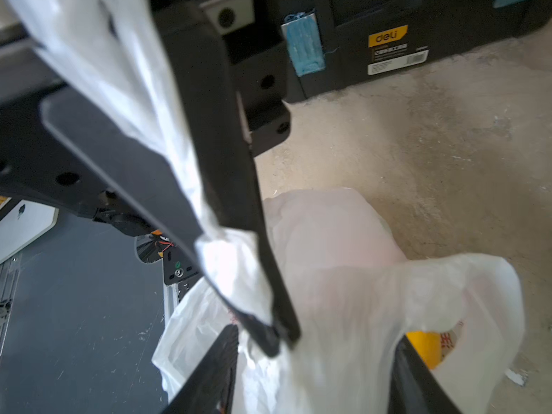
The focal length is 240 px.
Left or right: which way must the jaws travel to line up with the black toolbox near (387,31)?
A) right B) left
A
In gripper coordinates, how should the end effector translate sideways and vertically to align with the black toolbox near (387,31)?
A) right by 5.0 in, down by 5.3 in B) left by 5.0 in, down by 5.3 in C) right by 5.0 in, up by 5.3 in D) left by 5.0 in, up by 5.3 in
C
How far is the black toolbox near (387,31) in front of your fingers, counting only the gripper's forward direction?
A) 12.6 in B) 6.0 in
A
